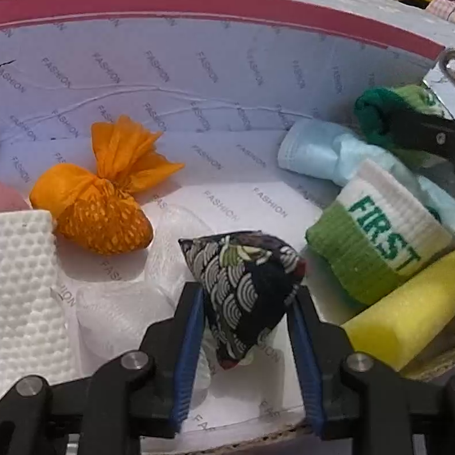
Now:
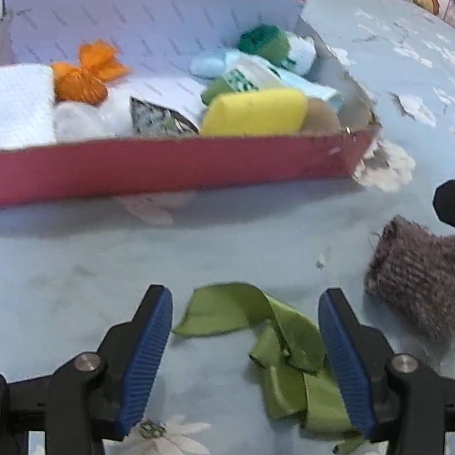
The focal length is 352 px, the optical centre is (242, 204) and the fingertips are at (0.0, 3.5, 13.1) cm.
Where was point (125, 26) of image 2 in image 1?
[168, 86]
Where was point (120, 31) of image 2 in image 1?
[160, 93]
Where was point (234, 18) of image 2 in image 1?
[336, 78]
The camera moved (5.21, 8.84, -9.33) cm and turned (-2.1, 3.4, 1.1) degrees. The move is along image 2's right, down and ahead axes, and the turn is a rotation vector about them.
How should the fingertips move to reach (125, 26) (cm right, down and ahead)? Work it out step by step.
Same point in image 1: (168, 86)
Lens distortion: too large to triangulate
Depth by eye ~ 26.9 cm
Right of the camera ~ -10.3 cm
Down from the camera ~ -15.6 cm
From the fingertips = (right, down, depth) - fingertips = (-10.3, -15.6, 26.9) - (0.0, 3.5, 13.1) = (-10.3, -19.1, 13.8) cm
Between the fingers? no
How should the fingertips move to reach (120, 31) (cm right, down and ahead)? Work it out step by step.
Same point in image 1: (160, 93)
Lens distortion: too large to triangulate
Depth by eye ~ 27.2 cm
Right of the camera ~ -10.9 cm
Down from the camera ~ -15.4 cm
From the fingertips = (right, down, depth) - fingertips = (-10.9, -15.4, 27.2) - (0.0, 3.5, 13.1) = (-10.9, -18.9, 14.1) cm
Between the fingers? no
